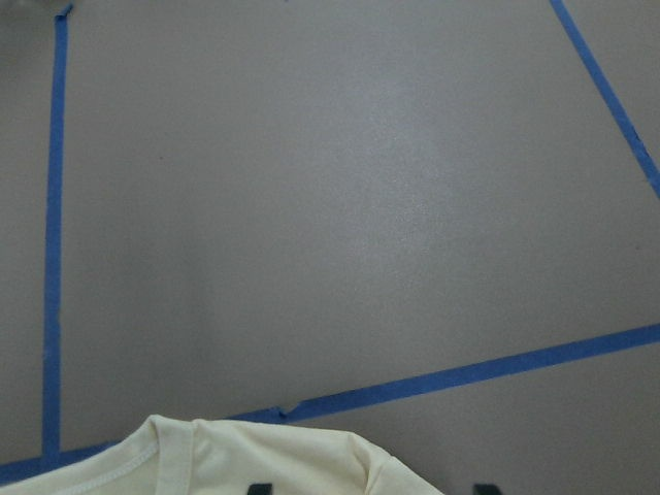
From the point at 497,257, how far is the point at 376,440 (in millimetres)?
132

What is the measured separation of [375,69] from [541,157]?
13.7 centimetres

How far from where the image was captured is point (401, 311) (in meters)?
0.285

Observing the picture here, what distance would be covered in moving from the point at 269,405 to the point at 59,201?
0.200 m

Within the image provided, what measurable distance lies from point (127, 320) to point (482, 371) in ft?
0.690

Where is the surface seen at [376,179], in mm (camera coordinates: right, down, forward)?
(31, -45, 322)

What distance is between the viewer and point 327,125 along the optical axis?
0.342 m

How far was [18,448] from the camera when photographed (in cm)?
25.9

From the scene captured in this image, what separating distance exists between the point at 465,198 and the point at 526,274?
0.204 feet

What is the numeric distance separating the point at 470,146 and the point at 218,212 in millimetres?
179

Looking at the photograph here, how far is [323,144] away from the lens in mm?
335

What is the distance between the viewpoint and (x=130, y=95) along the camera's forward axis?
0.359 metres

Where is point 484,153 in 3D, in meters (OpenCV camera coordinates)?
(0.105, -0.064, 0.329)

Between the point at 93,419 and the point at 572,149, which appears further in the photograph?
the point at 572,149

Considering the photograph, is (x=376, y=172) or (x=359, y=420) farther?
(x=376, y=172)

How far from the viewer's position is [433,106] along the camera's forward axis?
1.136 ft

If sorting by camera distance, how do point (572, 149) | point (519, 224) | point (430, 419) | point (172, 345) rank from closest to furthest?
point (430, 419) → point (172, 345) → point (519, 224) → point (572, 149)

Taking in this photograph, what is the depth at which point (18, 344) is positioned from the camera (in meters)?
0.283

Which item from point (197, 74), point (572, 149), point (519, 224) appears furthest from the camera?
point (197, 74)

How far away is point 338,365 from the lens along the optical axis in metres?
0.273

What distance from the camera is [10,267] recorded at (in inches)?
11.95

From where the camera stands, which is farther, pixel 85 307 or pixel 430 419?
pixel 85 307

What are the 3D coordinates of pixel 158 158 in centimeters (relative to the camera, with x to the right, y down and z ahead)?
(-12.1, -6.2, 33.5)
